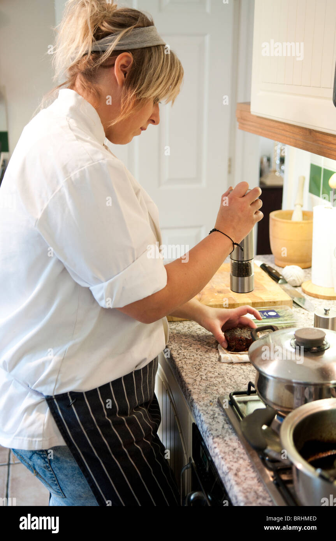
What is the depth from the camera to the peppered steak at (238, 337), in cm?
123.5
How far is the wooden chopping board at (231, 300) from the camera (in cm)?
148.5
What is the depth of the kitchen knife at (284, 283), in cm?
162.9
